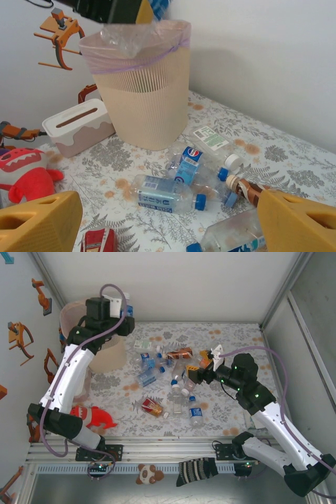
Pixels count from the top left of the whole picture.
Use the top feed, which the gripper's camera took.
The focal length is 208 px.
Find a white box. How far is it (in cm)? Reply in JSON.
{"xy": [78, 126], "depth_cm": 58.5}
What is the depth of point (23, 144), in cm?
70.8
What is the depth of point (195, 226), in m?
0.418
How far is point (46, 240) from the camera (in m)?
0.069
